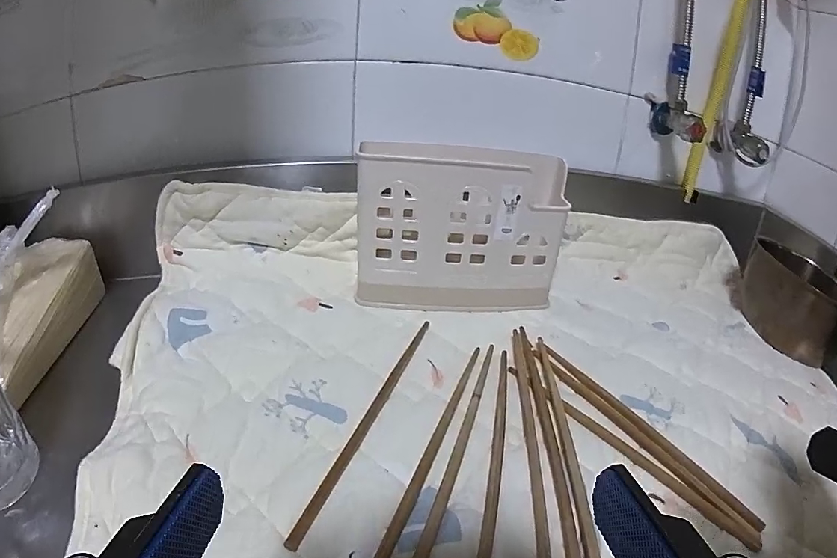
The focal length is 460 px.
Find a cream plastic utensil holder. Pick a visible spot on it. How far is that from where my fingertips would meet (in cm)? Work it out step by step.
Where the fingertips would meet: pixel (407, 458), depth ~ 13.1 cm
Cream plastic utensil holder: pixel (459, 228), depth ~ 38.5 cm
Forward = object depth - fingertip depth = 38.5 - 13.1 = 25.4 cm
Right of the fingertips ~ 4.4 cm
Down from the fingertips ~ -12.9 cm
Straight-line distance = sqrt(forward**2 + right**2 + down**2) = sqrt(25.4**2 + 4.4**2 + (-12.9)**2) = 28.8 cm
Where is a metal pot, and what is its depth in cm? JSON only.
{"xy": [796, 306], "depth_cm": 37.4}
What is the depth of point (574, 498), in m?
0.254
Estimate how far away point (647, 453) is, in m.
0.289
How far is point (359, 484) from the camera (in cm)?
26.0
